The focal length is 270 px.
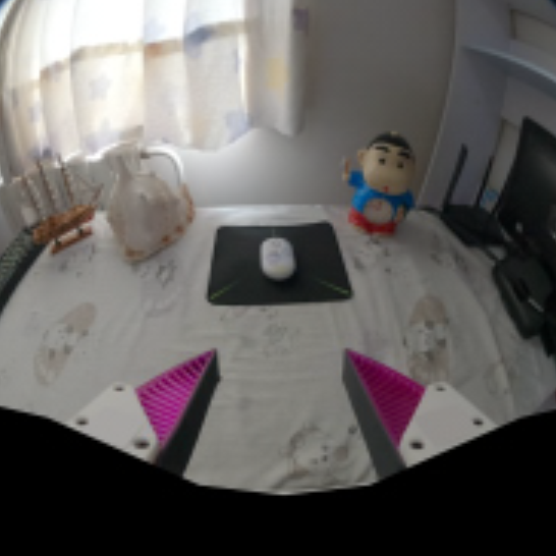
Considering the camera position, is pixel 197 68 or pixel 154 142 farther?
pixel 154 142

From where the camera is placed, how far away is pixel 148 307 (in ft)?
1.373

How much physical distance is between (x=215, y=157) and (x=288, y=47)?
1.409ft

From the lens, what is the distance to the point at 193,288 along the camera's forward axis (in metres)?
0.452

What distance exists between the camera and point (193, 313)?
42.0cm

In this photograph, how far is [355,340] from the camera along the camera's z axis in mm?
401

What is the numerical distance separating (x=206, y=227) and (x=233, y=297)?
201 mm

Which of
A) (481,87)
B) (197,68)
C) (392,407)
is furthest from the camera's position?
(481,87)

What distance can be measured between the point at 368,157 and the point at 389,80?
0.384 m

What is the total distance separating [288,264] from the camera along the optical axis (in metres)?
0.462

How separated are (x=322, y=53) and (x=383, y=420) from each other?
31.86 inches

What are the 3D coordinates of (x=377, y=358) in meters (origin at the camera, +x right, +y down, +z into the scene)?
(0.151, 0.127, 0.379)

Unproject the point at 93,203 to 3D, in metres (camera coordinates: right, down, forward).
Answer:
(-0.434, -0.162, 0.494)

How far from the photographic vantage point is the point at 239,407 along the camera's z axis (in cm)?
32.6

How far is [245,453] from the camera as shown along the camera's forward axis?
28.1 cm

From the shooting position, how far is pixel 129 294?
0.430m

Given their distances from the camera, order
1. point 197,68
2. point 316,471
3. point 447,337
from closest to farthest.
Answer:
point 316,471 < point 447,337 < point 197,68

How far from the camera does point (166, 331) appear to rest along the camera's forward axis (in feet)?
1.289

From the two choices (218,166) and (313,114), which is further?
(218,166)

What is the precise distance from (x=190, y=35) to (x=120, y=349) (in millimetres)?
651

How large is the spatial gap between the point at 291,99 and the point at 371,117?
28.1 centimetres

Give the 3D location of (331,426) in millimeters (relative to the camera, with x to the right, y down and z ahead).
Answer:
(69, 199, 312)

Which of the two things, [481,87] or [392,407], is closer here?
[392,407]
